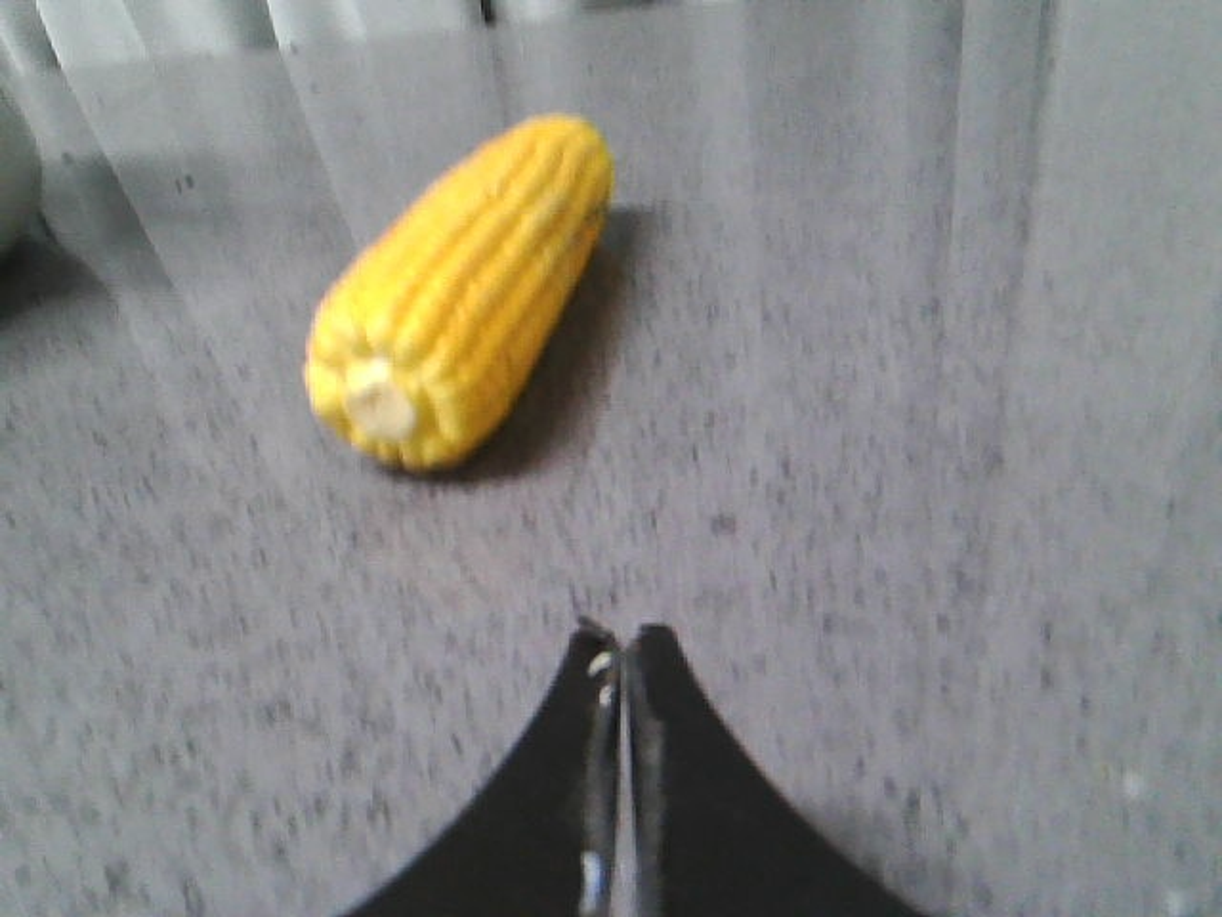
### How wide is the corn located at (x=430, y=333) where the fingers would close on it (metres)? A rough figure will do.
about 0.05 metres

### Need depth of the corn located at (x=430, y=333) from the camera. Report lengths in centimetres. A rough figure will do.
about 21 centimetres

